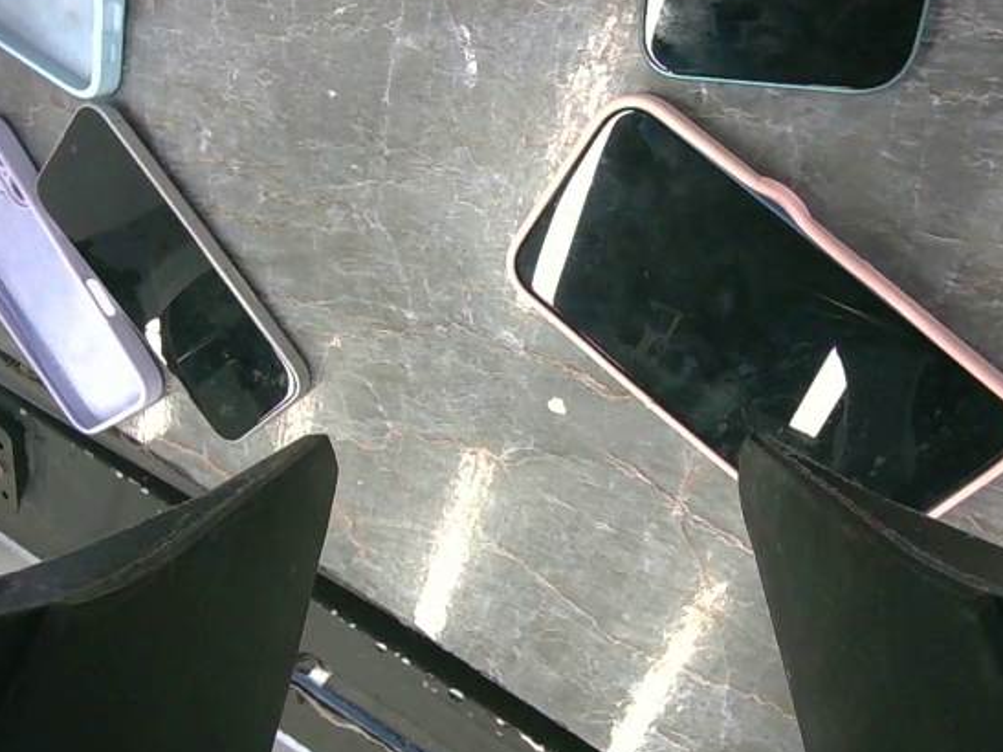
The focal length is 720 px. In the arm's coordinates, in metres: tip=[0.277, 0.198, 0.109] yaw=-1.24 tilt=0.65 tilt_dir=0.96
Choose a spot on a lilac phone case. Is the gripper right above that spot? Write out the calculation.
Lilac phone case: at (81, 343)
Going straight down, the gripper lands at: (650, 331)
Error right in the picture: about -0.293 m
Error up in the picture: about -0.046 m
Picture right, in the arm's axes = (cos(yaw), sin(yaw)) = (cos(-1.24), sin(-1.24)) = (0.325, -0.946)
Picture up, in the arm's axes = (-sin(yaw), cos(yaw)) = (0.946, 0.325)
Move = error right * picture right + error up * picture up = -0.293 * (0.325, -0.946) + (-0.046) * (0.946, 0.325) = (-0.139, 0.262) m
Target = tip + move = (0.277, 0.198) + (-0.139, 0.262) = (0.138, 0.460) m
Length of the move = sqrt((-0.139)^2 + 0.262^2) = 0.297 m
Lined up (within 0.02 m)? 0.297 >= 0.02, so no
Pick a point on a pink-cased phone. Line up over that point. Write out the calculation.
Pink-cased phone: at (725, 160)
Going straight down, the gripper lands at: (650, 331)
Error right in the picture: about 0.019 m
Error up in the picture: about 0.053 m
Picture right, in the arm's axes = (cos(yaw), sin(yaw)) = (cos(-1.24), sin(-1.24)) = (0.325, -0.946)
Picture up, in the arm's axes = (-sin(yaw), cos(yaw)) = (0.946, 0.325)
Move = error right * picture right + error up * picture up = 0.019 * (0.325, -0.946) + 0.053 * (0.946, 0.325) = (0.056, -0.001) m
Target = tip + move = (0.277, 0.198) + (0.056, -0.001) = (0.333, 0.197) m
Length of the move = sqrt(0.056^2 + (-0.001)^2) = 0.056 m
Lined up before the move (within 0.02 m)? 0.056 >= 0.02, so no
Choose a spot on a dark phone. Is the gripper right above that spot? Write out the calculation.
Dark phone: at (677, 274)
Going straight down, the gripper lands at: (650, 331)
Error right in the picture: about 0.007 m
Error up in the picture: about 0.019 m
Picture right, in the arm's axes = (cos(yaw), sin(yaw)) = (cos(-1.24), sin(-1.24)) = (0.325, -0.946)
Picture up, in the arm's axes = (-sin(yaw), cos(yaw)) = (0.946, 0.325)
Move = error right * picture right + error up * picture up = 0.007 * (0.325, -0.946) + 0.019 * (0.946, 0.325) = (0.020, 0.000) m
Target = tip + move = (0.277, 0.198) + (0.020, 0.000) = (0.297, 0.198) m
Length of the move = sqrt(0.020^2 + 0.000^2) = 0.02000 m
Lined up (within 0.02 m)? 0.02000 >= 0.02, so no
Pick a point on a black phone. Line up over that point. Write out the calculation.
Black phone: at (105, 191)
Going straight down, the gripper lands at: (650, 331)
Error right in the picture: about -0.240 m
Error up in the picture: about 0.032 m
Picture right, in the arm's axes = (cos(yaw), sin(yaw)) = (cos(-1.24), sin(-1.24)) = (0.325, -0.946)
Picture up, in the arm's axes = (-sin(yaw), cos(yaw)) = (0.946, 0.325)
Move = error right * picture right + error up * picture up = -0.240 * (0.325, -0.946) + 0.032 * (0.946, 0.325) = (-0.048, 0.237) m
Target = tip + move = (0.277, 0.198) + (-0.048, 0.237) = (0.229, 0.435) m
Length of the move = sqrt((-0.048)^2 + 0.237^2) = 0.242 m
Lined up before the move (within 0.02 m)? 0.242 >= 0.02, so no
